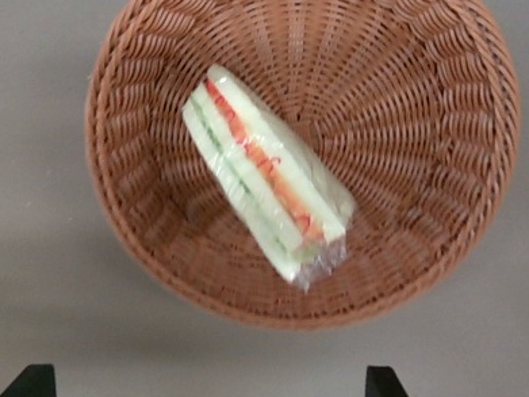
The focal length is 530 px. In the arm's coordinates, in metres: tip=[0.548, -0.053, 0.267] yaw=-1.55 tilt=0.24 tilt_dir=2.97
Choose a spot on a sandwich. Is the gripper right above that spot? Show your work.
Sandwich: pixel (267, 176)
Spot straight below the gripper: (245, 176)
Error right in the image ~ 0.014 m
Error up in the image ~ 0.003 m
Image right, in the arm's axes = (cos(yaw), sin(yaw)) = (cos(-1.55), sin(-1.55)) = (0.021, -1.000)
Image up, in the arm's axes = (-sin(yaw), cos(yaw)) = (1.000, 0.021)
Move = error right * image right + error up * image up = 0.014 * (0.021, -1.000) + 0.003 * (1.000, 0.021) = (0.003, -0.014) m
Target = tip + move = (0.548, -0.053) + (0.003, -0.014) = (0.551, -0.067) m
Distance to move = sqrt(0.003**2 + (-0.014)**2) = 0.014 m
Lined up (within 0.02 m)? 0.014 < 0.02, so yes
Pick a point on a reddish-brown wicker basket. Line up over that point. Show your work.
Reddish-brown wicker basket: pixel (426, 76)
Spot straight below the gripper: (245, 176)
Error right in the image ~ 0.126 m
Error up in the image ~ 0.051 m
Image right, in the arm's axes = (cos(yaw), sin(yaw)) = (cos(-1.55), sin(-1.55)) = (0.021, -1.000)
Image up, in the arm's axes = (-sin(yaw), cos(yaw)) = (1.000, 0.021)
Move = error right * image right + error up * image up = 0.126 * (0.021, -1.000) + 0.051 * (1.000, 0.021) = (0.054, -0.125) m
Target = tip + move = (0.548, -0.053) + (0.054, -0.125) = (0.602, -0.178) m
Distance to move = sqrt(0.054**2 + (-0.125)**2) = 0.136 m
Lined up to begin with (within 0.02 m)? 0.136 >= 0.02, so no
